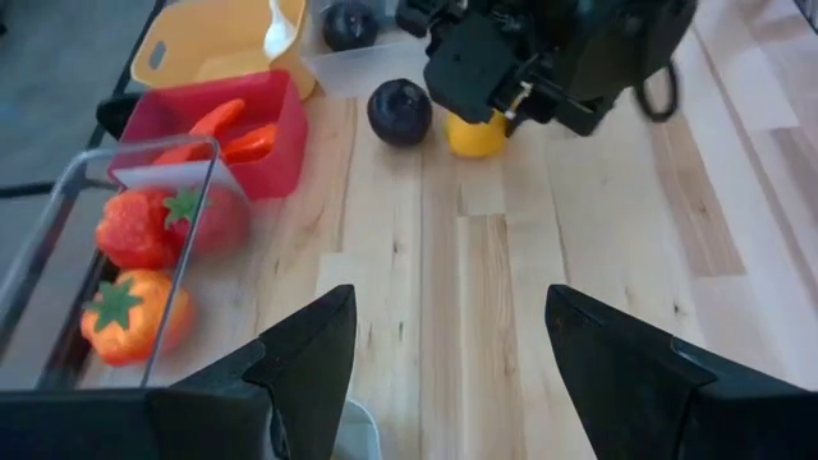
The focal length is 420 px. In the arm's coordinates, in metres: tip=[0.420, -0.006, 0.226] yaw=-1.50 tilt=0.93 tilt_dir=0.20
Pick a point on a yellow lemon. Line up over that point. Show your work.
Yellow lemon: at (476, 139)
Spot straight below the gripper: (482, 427)
Offset right in the picture ~ 0.018 m
Offset up in the picture ~ 0.242 m
Picture right, in the arm's axes = (cos(yaw), sin(yaw)) = (cos(-1.50), sin(-1.50)) = (0.071, -0.997)
Picture up, in the arm's axes = (-sin(yaw), cos(yaw)) = (0.997, 0.071)
Move = offset right * picture right + offset up * picture up = 0.018 * (0.071, -0.997) + 0.242 * (0.997, 0.071) = (0.243, -0.001) m
New position = tip + move = (0.420, -0.006) + (0.243, -0.001) = (0.663, -0.007) m
Distance to move = sqrt(0.243**2 + (-0.001)**2) = 0.243 m
Lined up before the move (within 0.02 m)? 0.243 >= 0.02, so no
